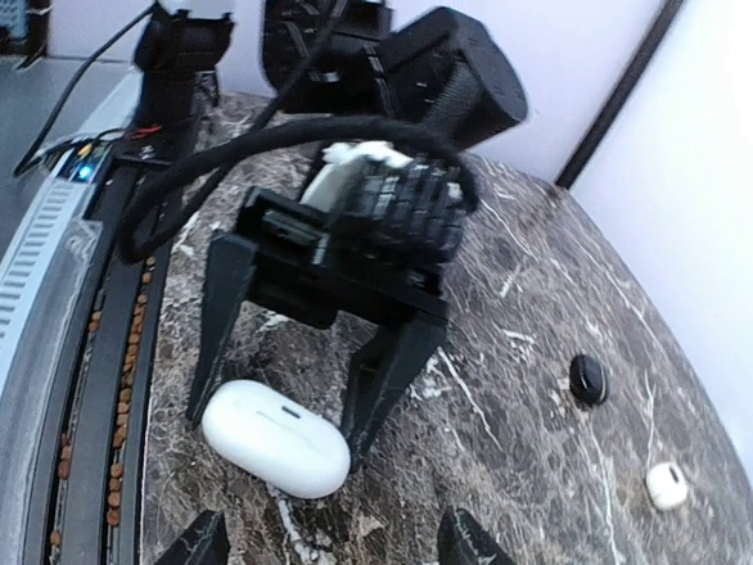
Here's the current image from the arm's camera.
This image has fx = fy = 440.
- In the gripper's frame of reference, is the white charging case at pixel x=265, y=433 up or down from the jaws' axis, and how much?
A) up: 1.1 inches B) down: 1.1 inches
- B
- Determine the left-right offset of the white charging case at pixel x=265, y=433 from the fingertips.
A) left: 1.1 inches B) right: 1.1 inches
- A
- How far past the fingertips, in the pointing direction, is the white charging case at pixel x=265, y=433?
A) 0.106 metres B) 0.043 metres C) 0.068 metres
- C
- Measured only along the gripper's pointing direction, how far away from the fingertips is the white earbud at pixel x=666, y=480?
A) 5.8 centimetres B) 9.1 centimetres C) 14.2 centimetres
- C
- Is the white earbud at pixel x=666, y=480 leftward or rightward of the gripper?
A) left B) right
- B
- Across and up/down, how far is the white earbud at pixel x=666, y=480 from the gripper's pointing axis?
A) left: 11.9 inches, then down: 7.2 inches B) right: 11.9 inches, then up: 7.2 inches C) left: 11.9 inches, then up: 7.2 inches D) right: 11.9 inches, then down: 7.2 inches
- D
